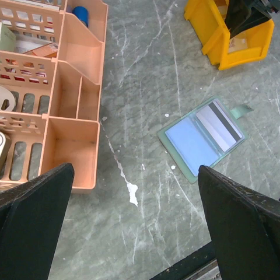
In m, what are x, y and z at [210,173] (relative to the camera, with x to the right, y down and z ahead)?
(0.041, 0.020, 0.133)

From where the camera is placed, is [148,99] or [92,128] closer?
[92,128]

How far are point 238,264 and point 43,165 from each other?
0.767 ft

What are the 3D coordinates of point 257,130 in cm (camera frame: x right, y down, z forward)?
(23.5, -1.9, 45.7)

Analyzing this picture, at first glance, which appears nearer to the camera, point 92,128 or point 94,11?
point 92,128

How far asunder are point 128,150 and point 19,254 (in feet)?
0.968

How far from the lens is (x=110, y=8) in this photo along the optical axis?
453 millimetres

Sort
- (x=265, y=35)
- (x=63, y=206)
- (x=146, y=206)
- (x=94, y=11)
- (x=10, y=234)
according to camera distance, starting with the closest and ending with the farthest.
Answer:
(x=10, y=234)
(x=63, y=206)
(x=146, y=206)
(x=94, y=11)
(x=265, y=35)

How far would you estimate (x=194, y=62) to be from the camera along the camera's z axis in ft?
1.528

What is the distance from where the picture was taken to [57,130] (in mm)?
317

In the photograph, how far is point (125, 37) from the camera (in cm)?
44.3

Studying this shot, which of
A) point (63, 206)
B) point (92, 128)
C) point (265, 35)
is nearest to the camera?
point (63, 206)

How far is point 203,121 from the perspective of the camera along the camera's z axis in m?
0.416

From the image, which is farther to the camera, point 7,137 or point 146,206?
point 146,206

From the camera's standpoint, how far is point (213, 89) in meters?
0.458

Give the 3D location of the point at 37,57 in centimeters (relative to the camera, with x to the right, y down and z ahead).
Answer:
(-13.3, -10.7, 29.4)

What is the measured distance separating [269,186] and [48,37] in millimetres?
468

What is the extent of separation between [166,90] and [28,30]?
0.821 feet

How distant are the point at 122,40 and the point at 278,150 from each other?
1.239 feet

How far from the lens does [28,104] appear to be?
35.8cm

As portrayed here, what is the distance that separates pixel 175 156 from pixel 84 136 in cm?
15.6

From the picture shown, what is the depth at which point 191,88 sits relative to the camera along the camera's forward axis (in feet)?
1.462

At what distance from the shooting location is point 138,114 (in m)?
0.402
